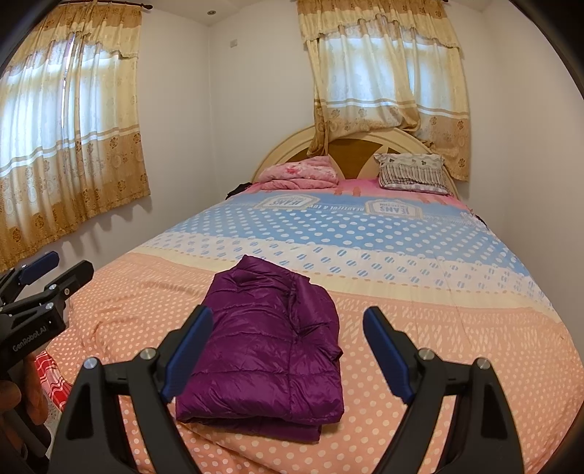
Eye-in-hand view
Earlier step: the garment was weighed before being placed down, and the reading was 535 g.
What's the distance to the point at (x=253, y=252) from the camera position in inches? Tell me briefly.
Maybe 27.9 in.

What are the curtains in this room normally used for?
They are used to cover the windows for privacy and to block light.

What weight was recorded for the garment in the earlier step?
535 g

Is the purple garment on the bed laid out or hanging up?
Laid out on the bed

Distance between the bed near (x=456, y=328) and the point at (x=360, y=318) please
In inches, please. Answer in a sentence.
The distance is about 8.5 in.

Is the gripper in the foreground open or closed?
The gripper is open.

